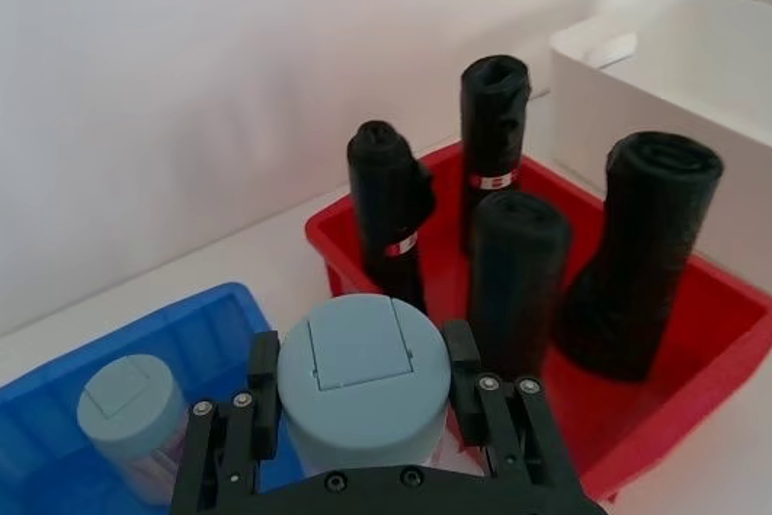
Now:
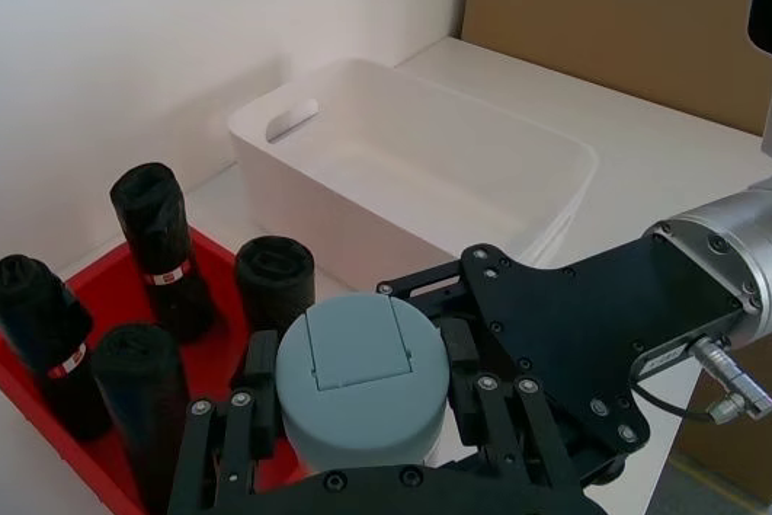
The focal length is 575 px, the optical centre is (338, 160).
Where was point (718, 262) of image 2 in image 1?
out of view
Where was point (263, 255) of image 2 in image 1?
[653, 148]
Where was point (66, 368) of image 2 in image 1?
[401, 248]
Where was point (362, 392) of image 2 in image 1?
moved
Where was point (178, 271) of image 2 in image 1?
[507, 177]
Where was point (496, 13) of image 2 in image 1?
out of view
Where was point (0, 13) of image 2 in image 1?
out of view
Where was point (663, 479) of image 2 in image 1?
out of view
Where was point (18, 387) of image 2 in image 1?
[347, 262]
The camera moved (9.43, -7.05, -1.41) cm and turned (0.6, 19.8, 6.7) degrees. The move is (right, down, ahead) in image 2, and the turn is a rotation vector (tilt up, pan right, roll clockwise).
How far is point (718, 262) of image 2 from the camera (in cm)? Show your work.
Match in image 1: out of view, so can't triangulate
Estimated depth ~ 22.4 cm
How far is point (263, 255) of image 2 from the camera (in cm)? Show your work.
Match in image 1: (653, 148)
Lens distortion: small
Without the rotation = (653, 148) rotated by (-0.6, -19.8, -6.7) degrees = (426, 133)
Parallax in x = 426 - 263 = 163 px
Pixels from centre = 426 - 338 = 88 px
Depth = (focal length * move right - pixels from centre * move ahead) / parallax = (575 * 9.43 - 88 * (-1.41)) / 163 = (5422.25 - (-124.08)) / 163 = 5546.33 / 163 = 34.0 cm
